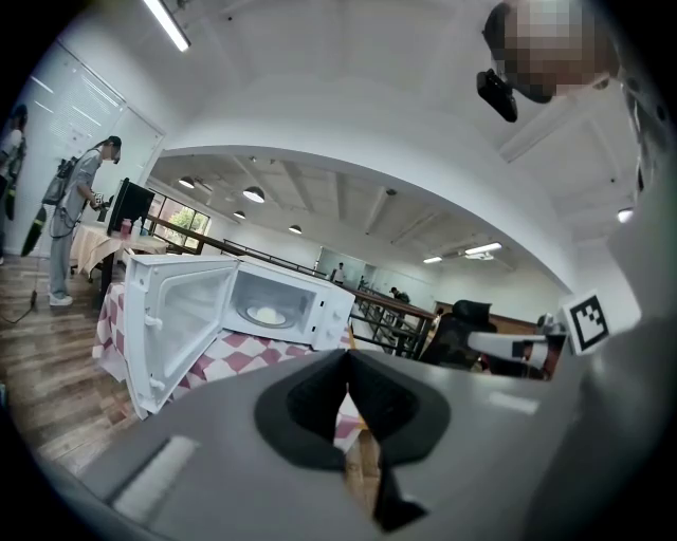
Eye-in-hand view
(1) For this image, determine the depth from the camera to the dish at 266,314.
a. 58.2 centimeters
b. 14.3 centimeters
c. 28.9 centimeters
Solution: a.
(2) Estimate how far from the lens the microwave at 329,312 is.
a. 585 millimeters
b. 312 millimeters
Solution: a.
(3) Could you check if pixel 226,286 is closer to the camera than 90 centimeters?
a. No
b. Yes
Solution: b.
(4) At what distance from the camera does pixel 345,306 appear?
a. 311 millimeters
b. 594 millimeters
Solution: b.
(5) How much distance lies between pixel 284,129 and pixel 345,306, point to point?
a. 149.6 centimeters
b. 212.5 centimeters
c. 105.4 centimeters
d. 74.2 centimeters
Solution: b.
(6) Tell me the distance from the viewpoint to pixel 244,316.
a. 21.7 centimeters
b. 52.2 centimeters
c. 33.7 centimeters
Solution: b.
